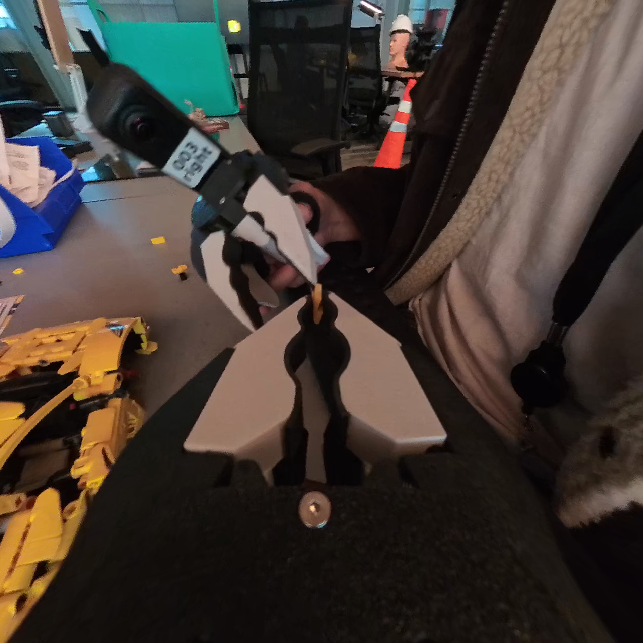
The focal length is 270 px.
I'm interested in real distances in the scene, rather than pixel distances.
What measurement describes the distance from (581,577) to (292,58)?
54.73 inches

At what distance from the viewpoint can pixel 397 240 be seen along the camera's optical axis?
28.0 centimetres

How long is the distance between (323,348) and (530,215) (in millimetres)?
183

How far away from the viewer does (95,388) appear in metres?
0.18

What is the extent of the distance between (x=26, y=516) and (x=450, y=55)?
393mm

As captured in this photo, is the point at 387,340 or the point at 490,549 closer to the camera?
the point at 490,549

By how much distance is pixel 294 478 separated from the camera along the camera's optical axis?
181 millimetres

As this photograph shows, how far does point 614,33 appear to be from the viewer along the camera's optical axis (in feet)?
0.46

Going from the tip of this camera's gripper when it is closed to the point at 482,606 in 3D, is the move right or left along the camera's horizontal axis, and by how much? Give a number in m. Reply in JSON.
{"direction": "right", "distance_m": 0.023}

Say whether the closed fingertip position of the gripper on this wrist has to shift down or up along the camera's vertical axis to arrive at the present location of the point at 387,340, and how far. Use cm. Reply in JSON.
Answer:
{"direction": "down", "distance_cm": 2.1}

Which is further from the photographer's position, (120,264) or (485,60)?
(120,264)

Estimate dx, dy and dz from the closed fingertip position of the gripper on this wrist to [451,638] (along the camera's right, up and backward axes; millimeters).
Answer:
(18, -58, 116)

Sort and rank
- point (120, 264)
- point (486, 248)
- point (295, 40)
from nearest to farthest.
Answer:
point (486, 248), point (120, 264), point (295, 40)

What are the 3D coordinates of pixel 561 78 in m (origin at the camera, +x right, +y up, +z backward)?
(0.141, 0.143, -0.158)

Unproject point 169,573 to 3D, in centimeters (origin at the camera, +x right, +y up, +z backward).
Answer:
(-2.4, -3.9, -4.2)

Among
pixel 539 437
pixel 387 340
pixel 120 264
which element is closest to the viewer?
pixel 387 340

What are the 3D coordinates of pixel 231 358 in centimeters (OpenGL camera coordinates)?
(-3.0, -1.2, -9.1)

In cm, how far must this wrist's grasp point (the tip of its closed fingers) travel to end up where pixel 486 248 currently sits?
16.5

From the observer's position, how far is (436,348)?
26.6 cm

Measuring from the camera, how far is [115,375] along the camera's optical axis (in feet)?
0.62

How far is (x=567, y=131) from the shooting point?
0.16m

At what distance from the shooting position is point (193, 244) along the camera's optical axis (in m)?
0.22

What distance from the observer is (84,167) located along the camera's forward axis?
65.4 centimetres

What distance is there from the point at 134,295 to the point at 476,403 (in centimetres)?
37.4

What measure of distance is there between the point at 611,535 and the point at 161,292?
40.4cm

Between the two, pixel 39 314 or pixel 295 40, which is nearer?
pixel 39 314

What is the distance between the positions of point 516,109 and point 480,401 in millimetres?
210
